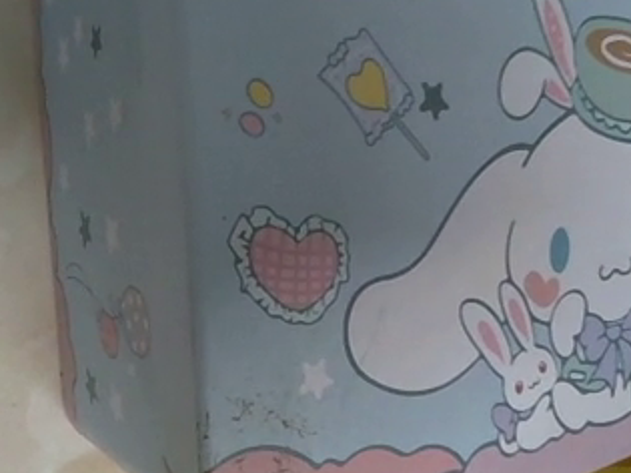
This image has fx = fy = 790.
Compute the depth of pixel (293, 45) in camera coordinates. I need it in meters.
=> Estimated at 0.108 m.
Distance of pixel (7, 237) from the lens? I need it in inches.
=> It's about 6.3 in away.
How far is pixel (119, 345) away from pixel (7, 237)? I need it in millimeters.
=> Best guess: 44 mm.
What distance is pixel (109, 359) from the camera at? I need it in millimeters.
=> Around 140 mm.
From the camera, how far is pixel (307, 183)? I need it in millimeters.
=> Roughly 111 mm from the viewpoint.
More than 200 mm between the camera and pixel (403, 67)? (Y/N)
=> N
